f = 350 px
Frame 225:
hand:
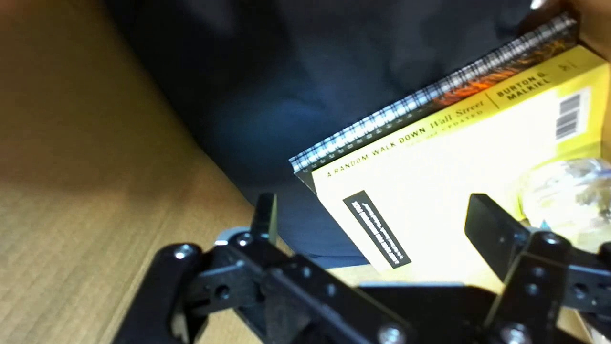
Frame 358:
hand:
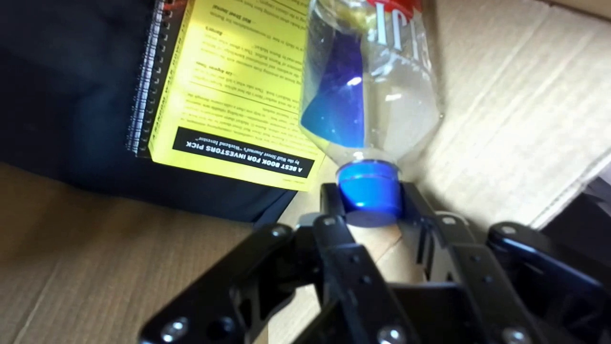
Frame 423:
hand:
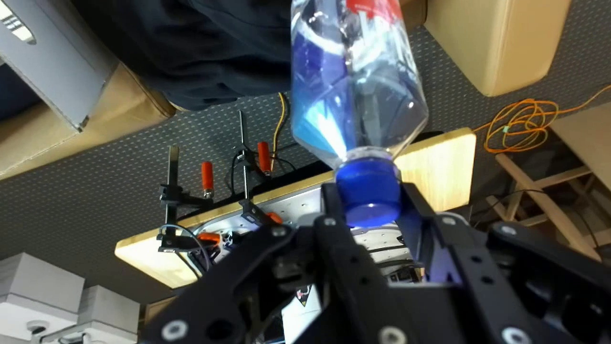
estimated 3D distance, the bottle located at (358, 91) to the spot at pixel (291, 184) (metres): 0.470
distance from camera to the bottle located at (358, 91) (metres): 0.166
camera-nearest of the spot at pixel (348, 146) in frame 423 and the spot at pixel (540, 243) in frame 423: spot at pixel (540, 243) in frame 423
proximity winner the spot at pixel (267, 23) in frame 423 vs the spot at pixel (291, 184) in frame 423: spot at pixel (267, 23) in frame 423
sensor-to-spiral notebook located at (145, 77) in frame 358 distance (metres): 0.257
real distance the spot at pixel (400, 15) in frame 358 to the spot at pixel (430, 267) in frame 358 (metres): 0.116
